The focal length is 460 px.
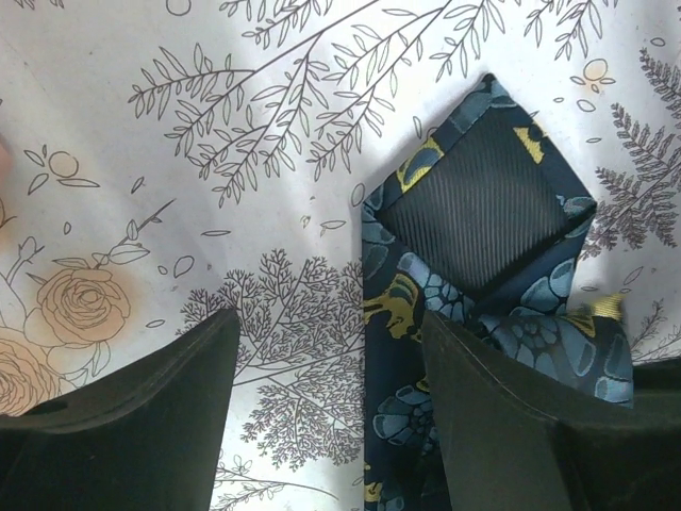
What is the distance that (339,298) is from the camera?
0.511ft

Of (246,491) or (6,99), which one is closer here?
(6,99)

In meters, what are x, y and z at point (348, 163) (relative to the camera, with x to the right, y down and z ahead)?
(0.002, -0.028, 0.142)

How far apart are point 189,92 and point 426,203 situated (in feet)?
0.26

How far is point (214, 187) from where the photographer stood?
0.453ft

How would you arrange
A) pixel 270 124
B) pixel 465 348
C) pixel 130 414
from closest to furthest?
pixel 130 414 < pixel 465 348 < pixel 270 124

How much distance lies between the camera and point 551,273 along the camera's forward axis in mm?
156

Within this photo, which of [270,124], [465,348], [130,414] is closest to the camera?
[130,414]

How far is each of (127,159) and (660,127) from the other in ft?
0.57

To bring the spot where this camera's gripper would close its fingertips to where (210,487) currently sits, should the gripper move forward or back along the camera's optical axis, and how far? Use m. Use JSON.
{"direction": "back", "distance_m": 0.033}

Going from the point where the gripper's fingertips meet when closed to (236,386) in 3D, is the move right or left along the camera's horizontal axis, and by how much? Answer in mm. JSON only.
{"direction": "left", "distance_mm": 34}

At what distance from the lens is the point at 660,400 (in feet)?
0.49

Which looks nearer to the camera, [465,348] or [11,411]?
[465,348]

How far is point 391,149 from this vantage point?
0.14 meters

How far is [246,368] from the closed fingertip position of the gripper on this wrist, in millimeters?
37

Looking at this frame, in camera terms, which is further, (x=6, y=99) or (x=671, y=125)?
(x=671, y=125)

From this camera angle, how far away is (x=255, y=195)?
0.14m

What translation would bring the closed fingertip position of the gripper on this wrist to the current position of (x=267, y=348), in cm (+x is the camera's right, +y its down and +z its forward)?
(-2.2, 1.2, 0.8)

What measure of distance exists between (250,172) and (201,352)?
0.06 metres

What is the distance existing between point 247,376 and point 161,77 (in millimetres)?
99

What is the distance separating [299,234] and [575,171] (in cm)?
9.6

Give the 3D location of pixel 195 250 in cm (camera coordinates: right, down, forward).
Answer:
(-4.6, -0.1, 14.3)

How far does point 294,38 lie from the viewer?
129 millimetres

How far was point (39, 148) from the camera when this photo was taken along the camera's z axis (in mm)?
127

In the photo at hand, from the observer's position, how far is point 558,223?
15.3 cm

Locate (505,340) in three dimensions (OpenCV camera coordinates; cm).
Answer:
(4.8, 2.5, 13.3)
